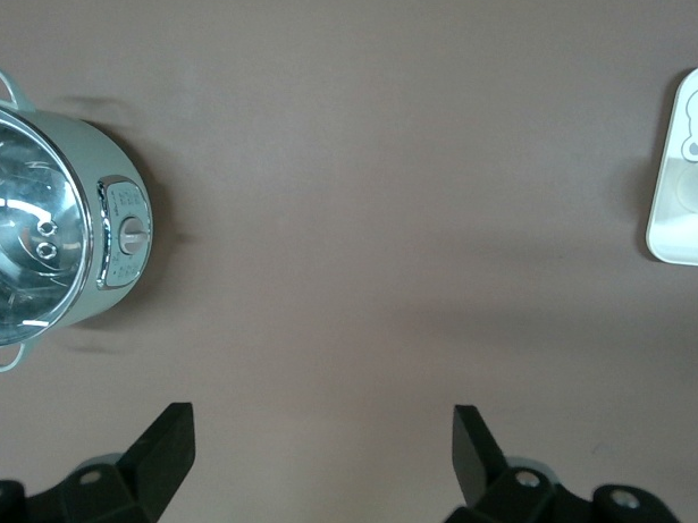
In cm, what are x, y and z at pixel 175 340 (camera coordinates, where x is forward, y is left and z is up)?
(57.4, 22.7, -10.4)

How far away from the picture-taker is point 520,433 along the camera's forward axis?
565 mm

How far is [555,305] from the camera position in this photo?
1.758ft

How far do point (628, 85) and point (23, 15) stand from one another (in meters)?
0.706

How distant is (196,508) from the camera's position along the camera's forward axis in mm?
613

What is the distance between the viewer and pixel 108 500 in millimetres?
94

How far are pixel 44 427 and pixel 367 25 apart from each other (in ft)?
2.219

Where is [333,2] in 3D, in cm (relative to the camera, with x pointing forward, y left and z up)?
(49.6, 1.8, 29.3)

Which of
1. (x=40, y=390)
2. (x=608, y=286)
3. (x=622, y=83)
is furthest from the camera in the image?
(x=40, y=390)

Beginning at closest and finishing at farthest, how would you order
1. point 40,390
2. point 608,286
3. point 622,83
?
point 622,83 → point 608,286 → point 40,390

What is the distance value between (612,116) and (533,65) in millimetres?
107

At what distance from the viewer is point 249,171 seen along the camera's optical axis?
533 millimetres

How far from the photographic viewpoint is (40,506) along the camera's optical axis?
10.1cm

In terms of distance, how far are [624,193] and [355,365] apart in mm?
384

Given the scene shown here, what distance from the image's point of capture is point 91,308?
0.473 m

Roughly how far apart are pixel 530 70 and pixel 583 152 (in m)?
0.112

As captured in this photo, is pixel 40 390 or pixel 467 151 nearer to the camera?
pixel 467 151

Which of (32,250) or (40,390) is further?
(40,390)

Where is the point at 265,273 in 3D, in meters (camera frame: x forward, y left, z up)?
(0.552, 0.105, -0.016)

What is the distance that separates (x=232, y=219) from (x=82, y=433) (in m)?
0.373

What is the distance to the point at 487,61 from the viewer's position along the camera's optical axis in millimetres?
496

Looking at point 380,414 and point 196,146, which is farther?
point 380,414

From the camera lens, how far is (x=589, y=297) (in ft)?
1.744
